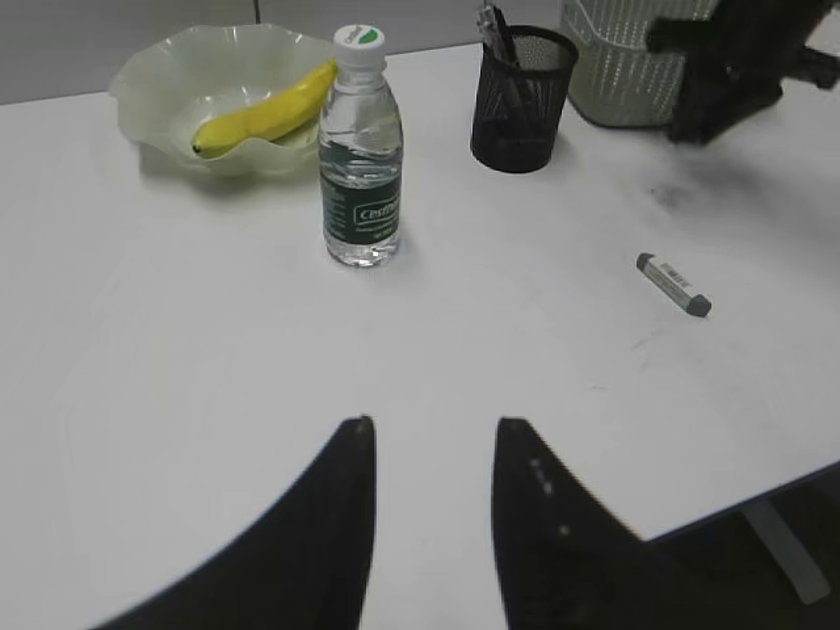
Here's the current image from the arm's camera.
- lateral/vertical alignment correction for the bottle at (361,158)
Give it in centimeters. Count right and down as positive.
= [-4.3, -0.5]
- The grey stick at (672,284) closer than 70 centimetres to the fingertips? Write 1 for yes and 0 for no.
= 1
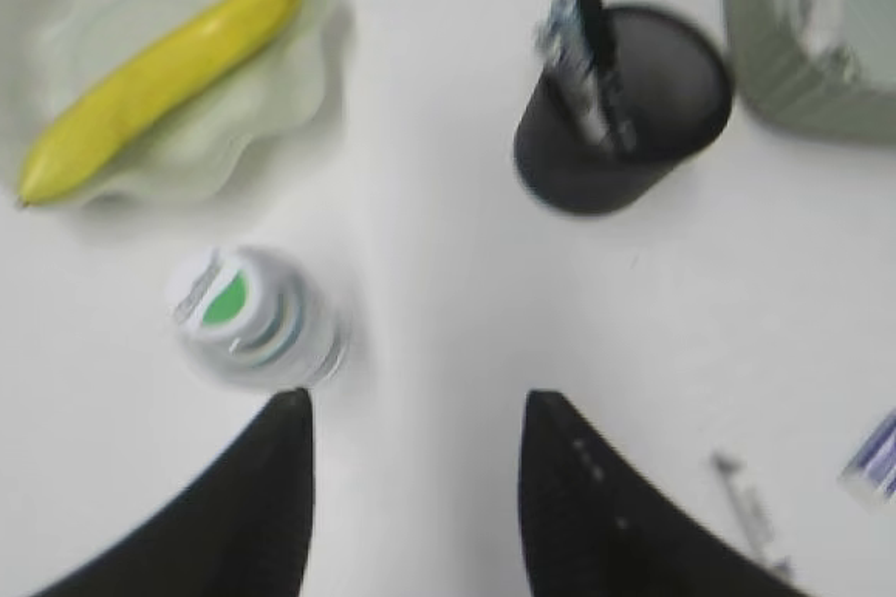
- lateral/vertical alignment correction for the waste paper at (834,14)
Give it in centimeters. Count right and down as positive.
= [24.4, -3.9]
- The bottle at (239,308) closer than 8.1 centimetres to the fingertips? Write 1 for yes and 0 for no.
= 0
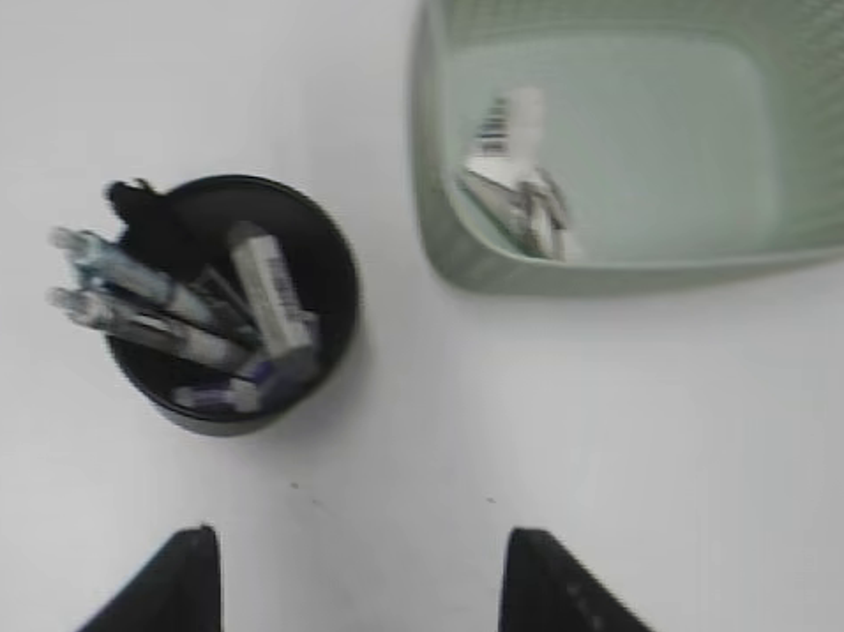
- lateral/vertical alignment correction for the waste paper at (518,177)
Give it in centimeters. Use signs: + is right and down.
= [7.7, -0.9]
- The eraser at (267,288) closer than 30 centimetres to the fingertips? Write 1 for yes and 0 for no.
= 1
